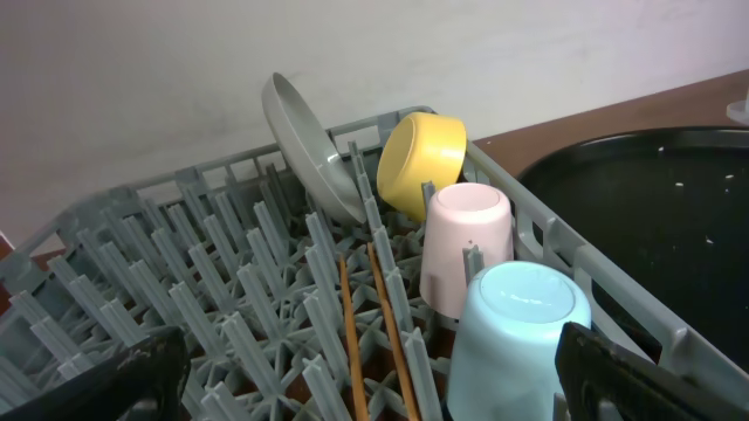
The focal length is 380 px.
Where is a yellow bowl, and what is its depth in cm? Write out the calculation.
Position in the image: (425, 146)
Edge pixels: (398, 208), (444, 116)
Size in pixels = sqrt((444 - 398)^2 + (208 - 116)^2) = 103 px
Actual size ≈ 10.3 cm
Depth = focal length * actual size / size in pixels = 380 * 10.3 / 103 = 38.0 cm
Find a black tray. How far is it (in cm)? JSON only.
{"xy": [646, 188], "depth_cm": 40.4}
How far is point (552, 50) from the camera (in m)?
0.578
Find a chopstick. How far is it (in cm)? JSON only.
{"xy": [352, 340], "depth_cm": 29.1}
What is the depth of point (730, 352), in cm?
24.0
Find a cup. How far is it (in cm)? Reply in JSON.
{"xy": [523, 299], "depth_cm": 18.1}
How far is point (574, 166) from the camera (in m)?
0.471
